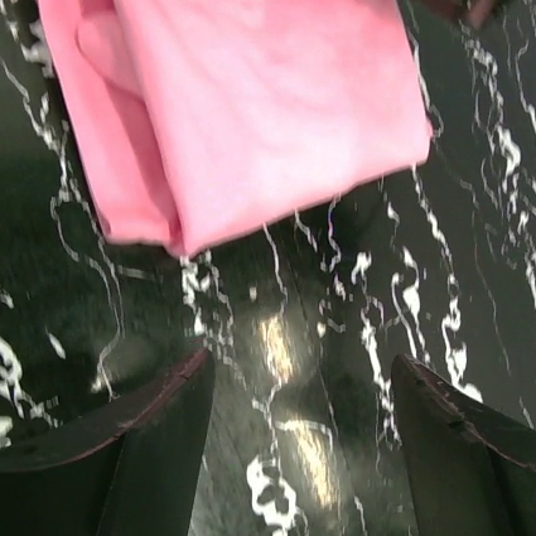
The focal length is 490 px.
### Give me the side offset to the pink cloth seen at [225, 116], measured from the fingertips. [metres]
left: 0.038

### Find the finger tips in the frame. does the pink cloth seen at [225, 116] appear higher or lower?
higher

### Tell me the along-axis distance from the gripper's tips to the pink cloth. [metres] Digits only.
0.134

